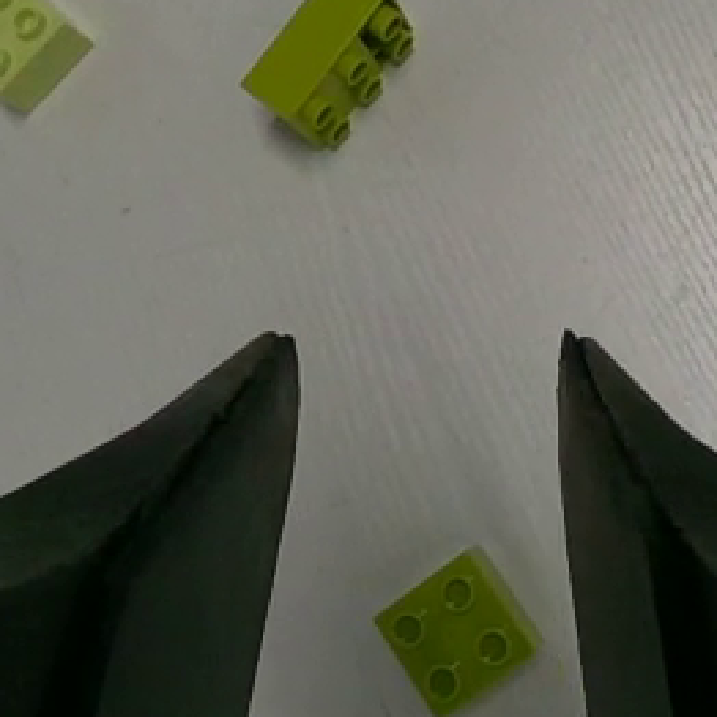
Shove the rounded green brick near 327,61 toward the lime green lego near 463,628: does it go right or left in this picture? right
If a tool must reach the lime green lego near 463,628 from the side not facing the rounded green brick near 327,61, is that right or left, from the camera's view? right
